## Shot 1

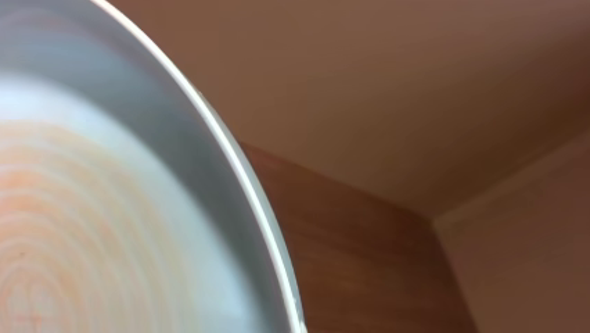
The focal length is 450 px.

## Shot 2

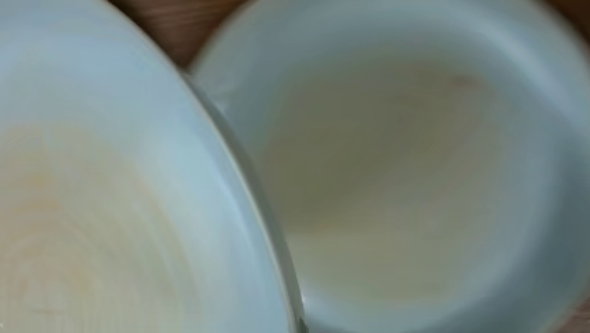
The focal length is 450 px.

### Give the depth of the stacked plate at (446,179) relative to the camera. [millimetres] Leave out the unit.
203

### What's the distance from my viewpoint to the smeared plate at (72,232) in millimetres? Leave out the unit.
129

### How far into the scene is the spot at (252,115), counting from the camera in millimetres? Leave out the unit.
211

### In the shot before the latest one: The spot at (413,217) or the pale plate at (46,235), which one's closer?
pale plate at (46,235)

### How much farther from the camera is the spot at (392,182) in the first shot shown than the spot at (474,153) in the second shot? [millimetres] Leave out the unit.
549

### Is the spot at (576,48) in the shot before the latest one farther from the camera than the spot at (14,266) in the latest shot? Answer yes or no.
yes

